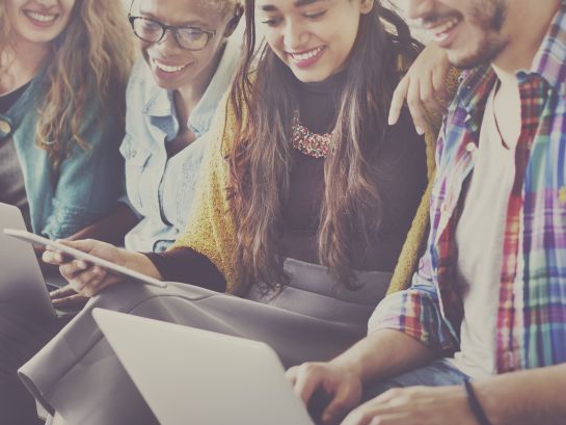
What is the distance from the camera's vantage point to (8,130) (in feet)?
5.99

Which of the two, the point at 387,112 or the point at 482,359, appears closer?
the point at 482,359

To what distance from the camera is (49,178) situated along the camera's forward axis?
5.92 feet

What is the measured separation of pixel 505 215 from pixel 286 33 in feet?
1.64

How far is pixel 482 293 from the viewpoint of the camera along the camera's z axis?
1.03m

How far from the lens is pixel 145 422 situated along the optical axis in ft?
3.56

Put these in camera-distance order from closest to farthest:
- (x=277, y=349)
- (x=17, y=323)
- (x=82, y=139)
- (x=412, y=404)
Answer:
(x=412, y=404) → (x=277, y=349) → (x=17, y=323) → (x=82, y=139)

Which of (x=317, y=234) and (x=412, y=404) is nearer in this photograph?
(x=412, y=404)

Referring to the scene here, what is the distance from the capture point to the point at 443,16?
999 mm

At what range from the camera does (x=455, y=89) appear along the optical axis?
117cm

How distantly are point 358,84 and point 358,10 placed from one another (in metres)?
0.12

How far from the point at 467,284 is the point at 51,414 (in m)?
0.65

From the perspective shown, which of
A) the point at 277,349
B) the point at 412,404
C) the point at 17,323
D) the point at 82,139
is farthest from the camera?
the point at 82,139

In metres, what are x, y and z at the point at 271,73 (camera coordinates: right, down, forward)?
(-0.02, -0.24, 1.39)

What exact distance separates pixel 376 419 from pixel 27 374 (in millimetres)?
543

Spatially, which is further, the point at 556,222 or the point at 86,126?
the point at 86,126

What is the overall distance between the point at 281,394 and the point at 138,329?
0.64ft

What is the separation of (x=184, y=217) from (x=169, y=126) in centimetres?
21

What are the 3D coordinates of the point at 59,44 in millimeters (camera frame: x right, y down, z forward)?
(-518, -390, 1839)

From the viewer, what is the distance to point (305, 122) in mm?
1376

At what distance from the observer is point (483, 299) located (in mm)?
1033

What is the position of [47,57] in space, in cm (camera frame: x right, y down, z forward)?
(-55, -36, 185)

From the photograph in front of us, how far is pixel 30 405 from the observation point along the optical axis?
4.84 feet
